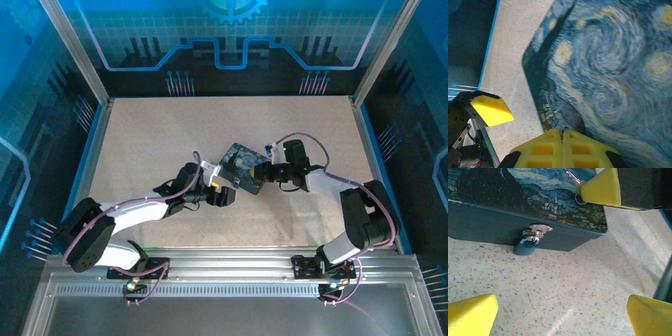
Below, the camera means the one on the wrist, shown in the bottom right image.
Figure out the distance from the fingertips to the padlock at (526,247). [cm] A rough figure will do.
9
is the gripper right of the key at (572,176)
no
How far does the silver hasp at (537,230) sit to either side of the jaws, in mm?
25 left
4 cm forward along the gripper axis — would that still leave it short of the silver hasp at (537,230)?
yes
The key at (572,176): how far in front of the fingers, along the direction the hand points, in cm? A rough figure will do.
11
